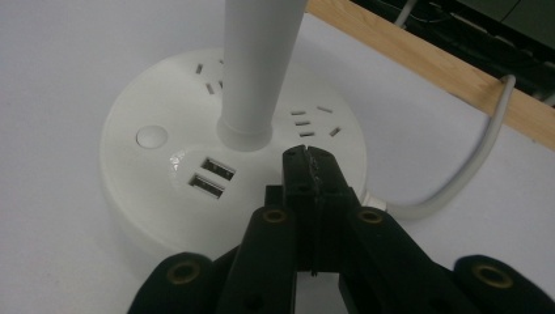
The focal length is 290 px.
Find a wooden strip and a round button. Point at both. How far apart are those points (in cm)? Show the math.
Wooden strip: pixel (420, 62), depth ≈ 27.6 cm
Round button: pixel (149, 138), depth ≈ 11.4 cm
Gap across the image ≈ 20.9 cm
Depth gap = 27.6 - 11.4 = 16.2 cm
Straight-line distance = sqrt(gap across the image^2 + depth gap^2) = sqrt(20.9^2 + 16.2^2) = 26.4 cm
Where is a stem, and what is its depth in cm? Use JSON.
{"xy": [258, 67], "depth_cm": 8.8}
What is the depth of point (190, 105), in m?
0.127
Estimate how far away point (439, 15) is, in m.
1.593
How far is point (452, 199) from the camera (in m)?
0.161
